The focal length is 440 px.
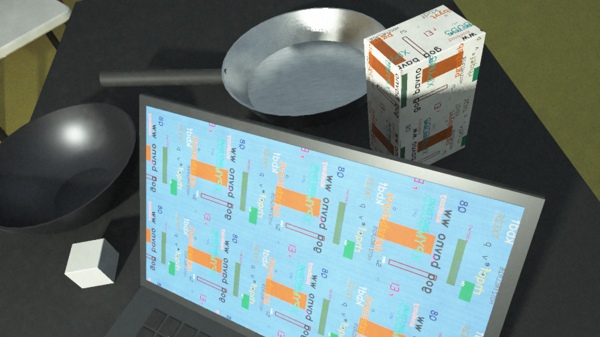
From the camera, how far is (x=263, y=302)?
15.25 inches

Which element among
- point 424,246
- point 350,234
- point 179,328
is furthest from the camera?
point 179,328

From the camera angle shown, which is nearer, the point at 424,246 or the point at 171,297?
the point at 424,246

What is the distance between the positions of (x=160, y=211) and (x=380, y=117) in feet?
0.80

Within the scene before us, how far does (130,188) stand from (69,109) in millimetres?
137

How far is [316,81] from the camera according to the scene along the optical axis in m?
0.64

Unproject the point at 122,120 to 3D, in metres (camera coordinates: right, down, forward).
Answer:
(-0.228, -0.062, 0.570)

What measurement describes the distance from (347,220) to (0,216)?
42.3 cm

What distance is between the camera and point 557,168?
0.48 m

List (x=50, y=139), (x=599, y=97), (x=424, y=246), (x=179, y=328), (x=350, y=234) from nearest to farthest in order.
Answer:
(x=424, y=246)
(x=350, y=234)
(x=179, y=328)
(x=50, y=139)
(x=599, y=97)

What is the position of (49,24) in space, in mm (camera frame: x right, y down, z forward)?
(-782, -450, 1385)

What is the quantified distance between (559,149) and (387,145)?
0.20 metres

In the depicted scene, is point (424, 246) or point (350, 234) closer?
point (424, 246)

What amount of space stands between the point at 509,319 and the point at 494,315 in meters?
0.12

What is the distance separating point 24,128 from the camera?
0.57 metres

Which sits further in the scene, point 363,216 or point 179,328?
point 179,328

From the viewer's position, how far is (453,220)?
29.2 cm

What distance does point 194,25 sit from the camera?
0.80m

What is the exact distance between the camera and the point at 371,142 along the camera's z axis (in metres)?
0.53

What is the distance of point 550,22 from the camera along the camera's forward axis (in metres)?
1.71

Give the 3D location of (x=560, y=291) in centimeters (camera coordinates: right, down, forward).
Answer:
(23.5, 11.1, 40.1)

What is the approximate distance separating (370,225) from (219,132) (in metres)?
0.14

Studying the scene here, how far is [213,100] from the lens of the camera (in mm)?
654
